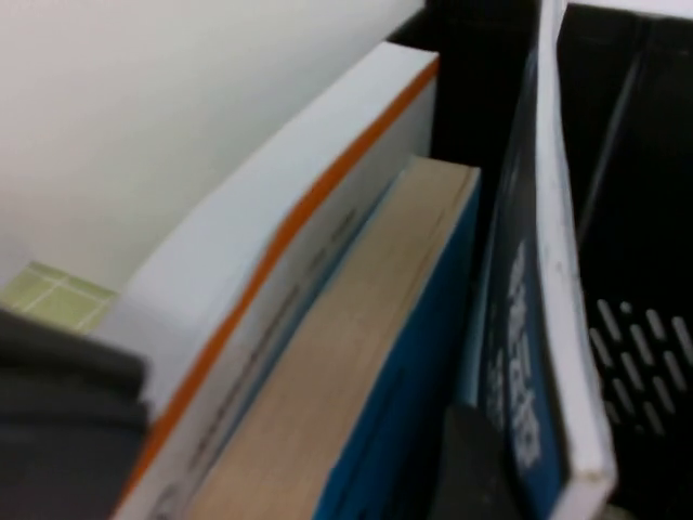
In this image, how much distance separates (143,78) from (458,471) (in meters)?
0.30

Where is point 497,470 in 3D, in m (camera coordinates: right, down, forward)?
(0.021, 0.027, 0.088)

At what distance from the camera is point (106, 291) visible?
48.9 cm

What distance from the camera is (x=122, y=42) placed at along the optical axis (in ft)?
1.06

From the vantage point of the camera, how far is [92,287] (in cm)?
49.1

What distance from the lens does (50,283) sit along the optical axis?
0.50 meters

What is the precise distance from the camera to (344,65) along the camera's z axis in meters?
0.28

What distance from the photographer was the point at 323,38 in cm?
28.0

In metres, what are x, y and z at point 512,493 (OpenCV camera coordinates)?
(0.022, 0.029, 0.084)

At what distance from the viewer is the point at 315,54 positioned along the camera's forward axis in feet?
0.94

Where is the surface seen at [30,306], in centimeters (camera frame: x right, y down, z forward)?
(-22.3, 2.8, 48.1)

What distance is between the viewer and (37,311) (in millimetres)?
477

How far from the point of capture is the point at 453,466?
8.9 cm
